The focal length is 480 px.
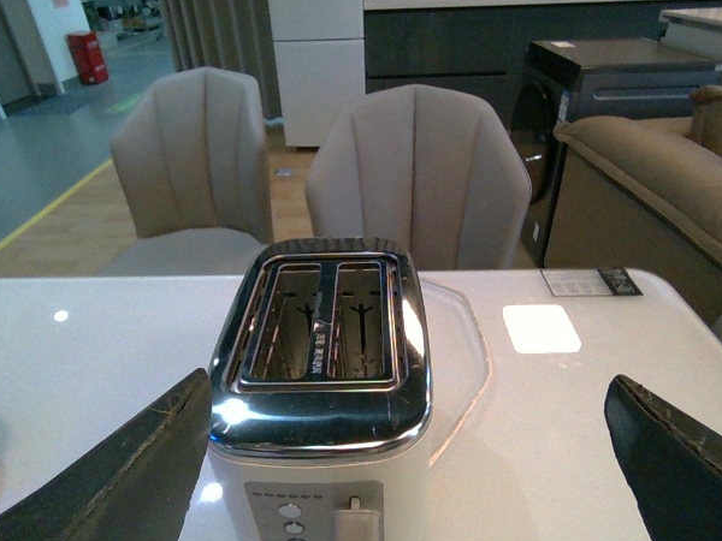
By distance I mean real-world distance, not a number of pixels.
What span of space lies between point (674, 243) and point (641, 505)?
1.322m

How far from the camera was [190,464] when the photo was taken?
89mm

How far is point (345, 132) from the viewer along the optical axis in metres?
1.053

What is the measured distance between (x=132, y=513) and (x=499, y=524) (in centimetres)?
42.8

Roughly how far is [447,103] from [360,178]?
252mm

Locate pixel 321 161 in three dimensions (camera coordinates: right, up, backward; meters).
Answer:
(-0.084, 0.234, -1.038)

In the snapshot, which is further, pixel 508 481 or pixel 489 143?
pixel 489 143

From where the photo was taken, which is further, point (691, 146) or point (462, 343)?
point (691, 146)

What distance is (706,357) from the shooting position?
0.596 m

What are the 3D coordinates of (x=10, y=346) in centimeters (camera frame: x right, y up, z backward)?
(-47.3, -10.3, -64.5)

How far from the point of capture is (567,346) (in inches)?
24.15

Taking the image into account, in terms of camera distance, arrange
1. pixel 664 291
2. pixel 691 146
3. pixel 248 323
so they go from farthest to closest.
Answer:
pixel 691 146
pixel 664 291
pixel 248 323

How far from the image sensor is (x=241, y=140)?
53.57 inches

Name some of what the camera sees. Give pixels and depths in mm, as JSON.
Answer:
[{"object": "sofa", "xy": [657, 192], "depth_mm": 1233}, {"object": "toaster", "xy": [321, 398], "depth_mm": 294}]

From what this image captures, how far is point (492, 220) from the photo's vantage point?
1079mm

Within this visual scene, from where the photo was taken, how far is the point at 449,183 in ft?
3.633

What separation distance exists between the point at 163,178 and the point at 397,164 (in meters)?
0.768

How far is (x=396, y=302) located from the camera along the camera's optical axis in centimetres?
37.4
